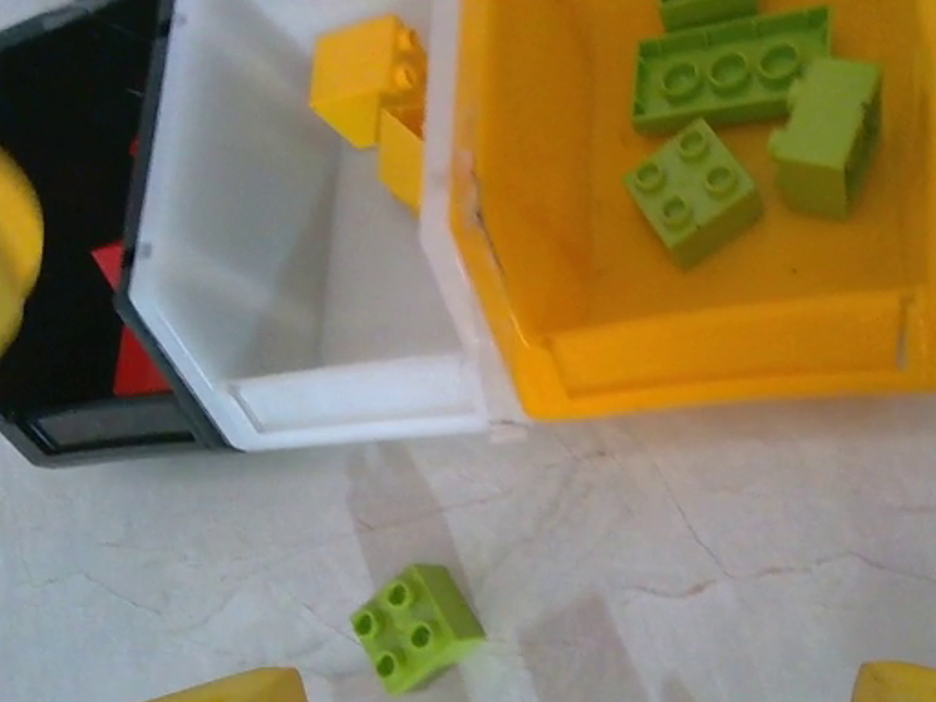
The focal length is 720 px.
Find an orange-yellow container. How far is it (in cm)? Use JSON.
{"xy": [812, 306], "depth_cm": 17.7}
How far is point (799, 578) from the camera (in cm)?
20.9
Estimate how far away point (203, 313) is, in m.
0.24
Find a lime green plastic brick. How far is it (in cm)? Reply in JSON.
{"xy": [417, 626], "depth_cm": 22.9}
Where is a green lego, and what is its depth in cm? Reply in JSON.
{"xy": [827, 145], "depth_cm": 19.4}
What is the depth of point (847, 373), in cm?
18.1
